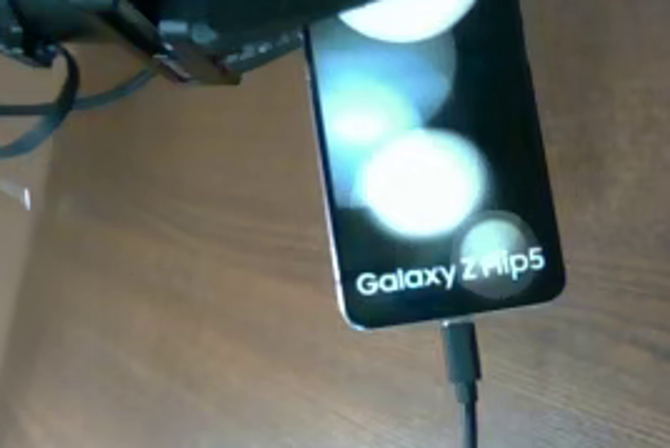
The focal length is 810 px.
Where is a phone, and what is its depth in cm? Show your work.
Location: (436, 173)
Edge pixels: (311, 87), (525, 51)
Size in pixels = √((525 − 311)² + (87 − 51)²) = 217 px
Physical size ≈ 7.0 cm
Distance = focal length × physical size ÷ size in pixels = 810 × 7.0 ÷ 217 = 26.1 cm
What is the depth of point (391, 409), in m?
0.387
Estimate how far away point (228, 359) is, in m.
0.512
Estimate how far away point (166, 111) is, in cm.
67.7
